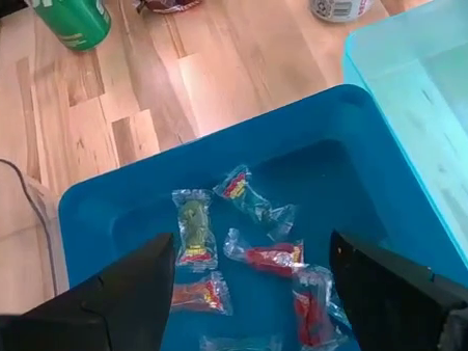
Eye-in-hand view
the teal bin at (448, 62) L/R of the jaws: right
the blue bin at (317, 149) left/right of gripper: right
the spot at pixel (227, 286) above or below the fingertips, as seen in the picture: below
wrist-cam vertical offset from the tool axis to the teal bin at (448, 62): 2.2 inches up
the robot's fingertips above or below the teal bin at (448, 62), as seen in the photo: below
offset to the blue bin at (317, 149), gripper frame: 2.9 inches right, then 0.8 inches down, then 8.1 inches forward
